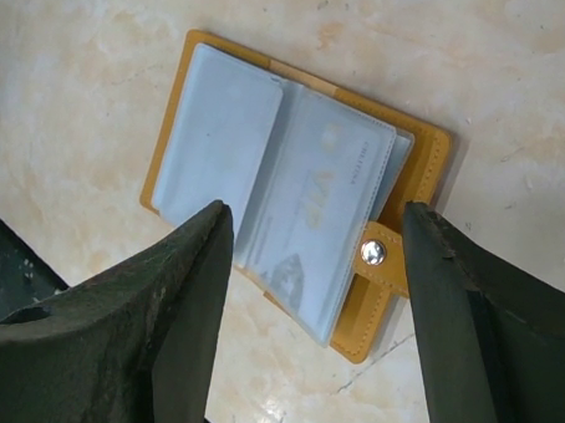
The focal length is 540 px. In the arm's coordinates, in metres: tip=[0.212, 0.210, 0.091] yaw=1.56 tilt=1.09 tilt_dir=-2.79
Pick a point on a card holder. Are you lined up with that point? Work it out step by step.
Card holder: pixel (378, 279)
Going straight down, the gripper lands at: (433, 206)
Error right in the picture ≈ -0.015 m
Error up in the picture ≈ -0.027 m
Picture right, in the arm's axes = (cos(yaw), sin(yaw)) = (cos(1.56), sin(1.56)) = (0.011, 1.000)
Picture up, in the arm's axes = (-sin(yaw), cos(yaw)) = (-1.000, 0.011)
Move = error right × picture right + error up × picture up = -0.015 × (0.011, 1.000) + (-0.027) × (-1.000, 0.011) = (0.027, -0.015) m
Target = tip + move = (0.212, 0.210) + (0.027, -0.015) = (0.239, 0.195) m
Distance to move = √(0.027² + (-0.015)²) = 0.031 m
Lined up (within 0.02 m)? 0.031 ≥ 0.02, so no
